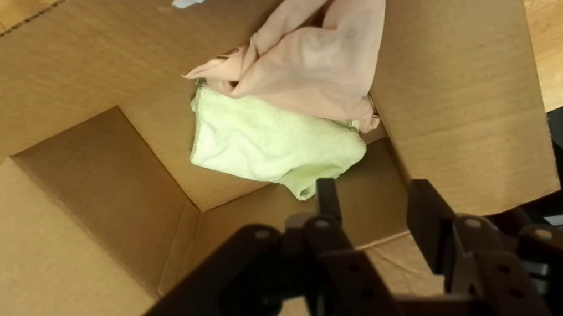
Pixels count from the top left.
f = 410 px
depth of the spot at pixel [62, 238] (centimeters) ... 37.1
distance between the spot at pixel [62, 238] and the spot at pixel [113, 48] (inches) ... 8.1
